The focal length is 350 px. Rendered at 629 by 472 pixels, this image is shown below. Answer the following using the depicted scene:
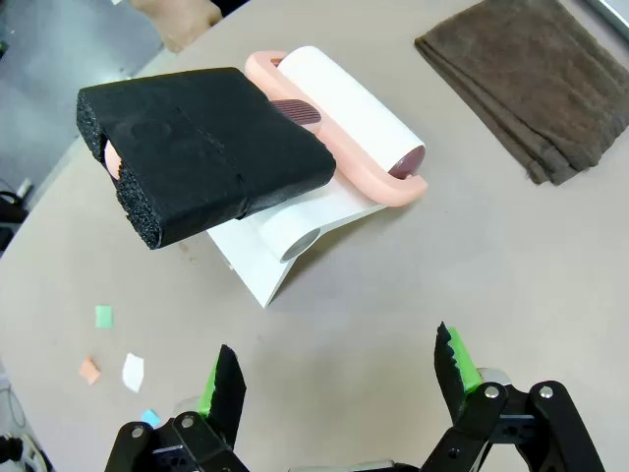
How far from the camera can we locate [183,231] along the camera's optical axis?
102 mm

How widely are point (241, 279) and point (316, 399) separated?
101 mm

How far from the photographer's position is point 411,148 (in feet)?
0.600

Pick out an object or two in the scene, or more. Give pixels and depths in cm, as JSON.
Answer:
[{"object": "roller", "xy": [345, 113], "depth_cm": 18.6}]

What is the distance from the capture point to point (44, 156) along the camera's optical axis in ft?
3.125

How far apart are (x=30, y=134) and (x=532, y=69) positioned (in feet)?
4.409

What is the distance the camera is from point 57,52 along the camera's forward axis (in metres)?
0.747

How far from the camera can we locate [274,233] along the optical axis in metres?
0.156

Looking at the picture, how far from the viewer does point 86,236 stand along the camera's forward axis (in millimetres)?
278

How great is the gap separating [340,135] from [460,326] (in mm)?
148

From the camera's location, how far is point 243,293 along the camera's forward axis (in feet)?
0.819

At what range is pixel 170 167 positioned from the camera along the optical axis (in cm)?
10.3

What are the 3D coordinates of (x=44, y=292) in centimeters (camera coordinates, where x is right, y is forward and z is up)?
(-28.0, 28.1, -3.9)

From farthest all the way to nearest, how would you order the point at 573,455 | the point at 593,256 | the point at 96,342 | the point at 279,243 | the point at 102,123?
the point at 96,342 → the point at 593,256 → the point at 279,243 → the point at 102,123 → the point at 573,455

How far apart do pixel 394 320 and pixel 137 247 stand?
211 millimetres

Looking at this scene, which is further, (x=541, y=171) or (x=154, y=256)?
(x=154, y=256)

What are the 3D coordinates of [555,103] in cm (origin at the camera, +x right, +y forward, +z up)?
(18.7, 22.2, 12.0)

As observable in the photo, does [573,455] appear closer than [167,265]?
Yes
